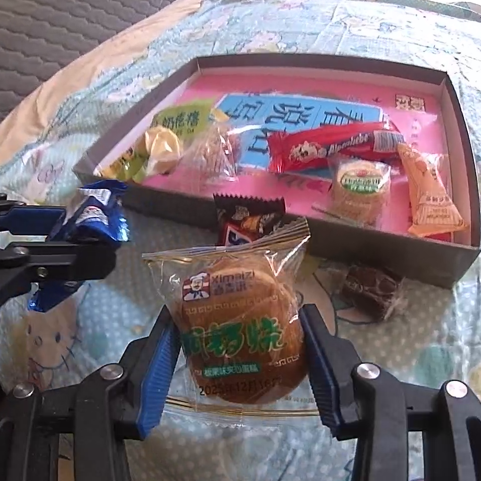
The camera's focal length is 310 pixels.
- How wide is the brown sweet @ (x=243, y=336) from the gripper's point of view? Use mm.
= 39
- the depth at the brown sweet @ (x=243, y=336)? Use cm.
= 9.3
